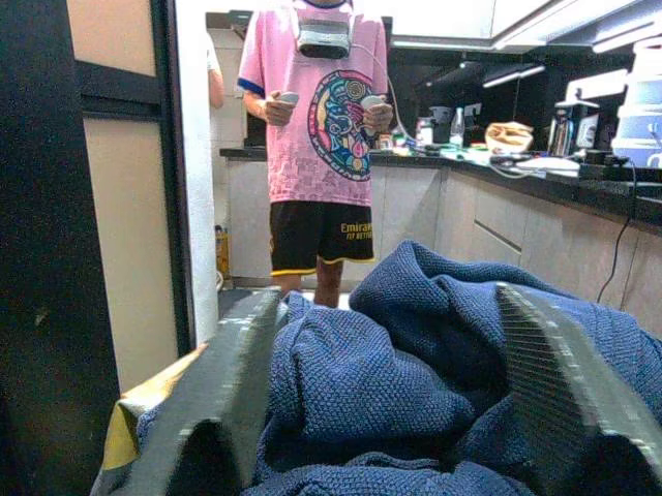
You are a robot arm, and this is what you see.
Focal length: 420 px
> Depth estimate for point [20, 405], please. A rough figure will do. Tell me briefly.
8 inches.
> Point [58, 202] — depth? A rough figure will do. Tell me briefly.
It's roughly 9 inches from the lens.
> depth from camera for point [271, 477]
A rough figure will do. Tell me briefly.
Close to 4 inches.
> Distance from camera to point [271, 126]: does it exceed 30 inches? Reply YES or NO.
YES
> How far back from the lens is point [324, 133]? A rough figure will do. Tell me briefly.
The depth is 46 inches.
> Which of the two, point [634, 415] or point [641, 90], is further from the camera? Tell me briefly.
Point [641, 90] is deeper.
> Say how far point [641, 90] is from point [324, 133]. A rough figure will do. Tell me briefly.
Straight line: 38 inches.
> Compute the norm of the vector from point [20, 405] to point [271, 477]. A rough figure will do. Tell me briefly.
~7 inches
